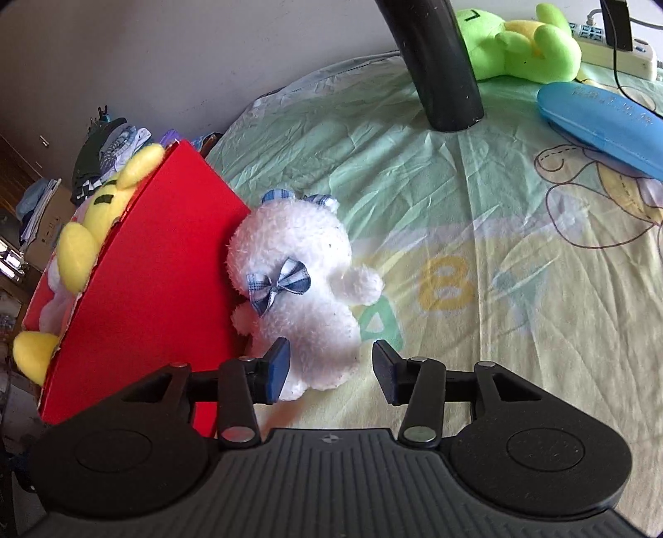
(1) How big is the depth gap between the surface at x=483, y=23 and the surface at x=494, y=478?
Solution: 17.7 centimetres
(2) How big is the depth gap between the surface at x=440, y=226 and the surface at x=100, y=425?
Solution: 16.2 centimetres
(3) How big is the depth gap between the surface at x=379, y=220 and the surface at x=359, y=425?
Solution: 7.7 centimetres
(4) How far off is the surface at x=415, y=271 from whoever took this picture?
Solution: 20.1 centimetres
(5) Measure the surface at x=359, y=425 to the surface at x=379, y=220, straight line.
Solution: 15.1 centimetres
